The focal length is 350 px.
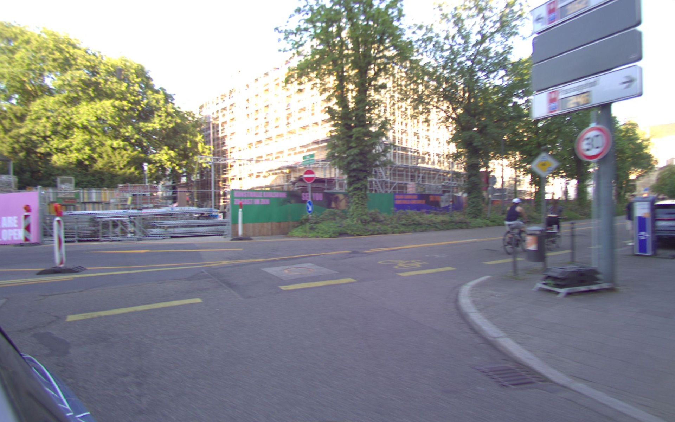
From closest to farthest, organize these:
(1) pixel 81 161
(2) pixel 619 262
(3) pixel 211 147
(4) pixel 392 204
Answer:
(2) pixel 619 262
(4) pixel 392 204
(1) pixel 81 161
(3) pixel 211 147

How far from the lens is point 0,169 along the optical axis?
109 ft

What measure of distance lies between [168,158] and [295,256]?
38.1 metres

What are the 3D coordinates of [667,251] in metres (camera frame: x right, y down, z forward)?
(9.21, 1.12, 9.65)

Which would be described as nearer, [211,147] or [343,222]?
[343,222]

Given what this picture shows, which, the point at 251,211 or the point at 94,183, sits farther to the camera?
the point at 94,183

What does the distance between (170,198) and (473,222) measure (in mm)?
60711

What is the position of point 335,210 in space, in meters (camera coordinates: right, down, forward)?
(0.14, 0.05, 16.94)

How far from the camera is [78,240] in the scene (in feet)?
45.0

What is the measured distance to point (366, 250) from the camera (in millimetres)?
10828

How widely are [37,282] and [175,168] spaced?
127 ft

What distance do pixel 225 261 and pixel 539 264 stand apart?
7730 millimetres

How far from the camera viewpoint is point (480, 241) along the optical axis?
13.6 meters

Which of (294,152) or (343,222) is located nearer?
(343,222)

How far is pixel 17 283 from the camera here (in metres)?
6.50

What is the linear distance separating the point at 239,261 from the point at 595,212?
36994 millimetres

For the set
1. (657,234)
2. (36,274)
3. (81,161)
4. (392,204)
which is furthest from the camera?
(81,161)

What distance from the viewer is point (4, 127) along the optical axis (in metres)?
31.3

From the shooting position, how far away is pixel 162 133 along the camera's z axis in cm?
4127

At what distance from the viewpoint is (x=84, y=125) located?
112ft

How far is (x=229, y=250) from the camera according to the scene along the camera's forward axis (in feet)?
35.7

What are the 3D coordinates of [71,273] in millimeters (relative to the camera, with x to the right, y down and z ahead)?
(-5505, 1305, 7420)

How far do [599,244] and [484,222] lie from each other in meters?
7.47
